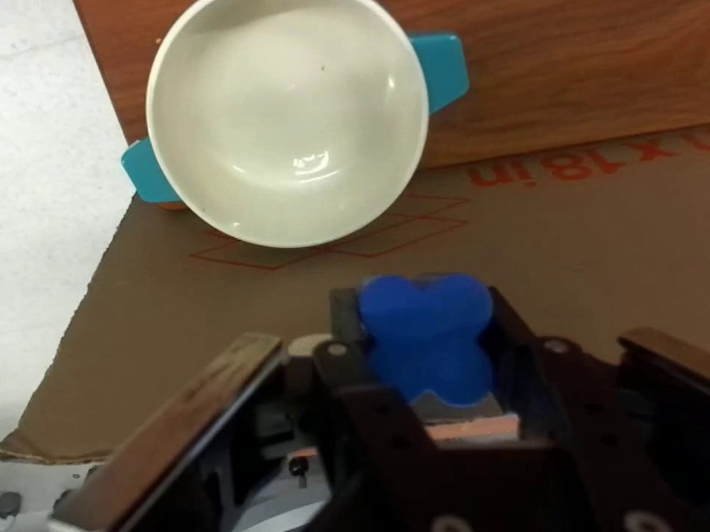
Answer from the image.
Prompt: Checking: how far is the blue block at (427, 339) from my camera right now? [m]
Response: 0.146

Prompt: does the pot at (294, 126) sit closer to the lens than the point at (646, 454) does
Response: no

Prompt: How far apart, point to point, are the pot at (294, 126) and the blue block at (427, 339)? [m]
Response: 0.171

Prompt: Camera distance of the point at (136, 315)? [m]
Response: 0.251

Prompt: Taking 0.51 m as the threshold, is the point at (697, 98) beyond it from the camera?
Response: no

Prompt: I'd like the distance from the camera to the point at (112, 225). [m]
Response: 1.190

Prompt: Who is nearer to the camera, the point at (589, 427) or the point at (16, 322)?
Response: point at (589, 427)

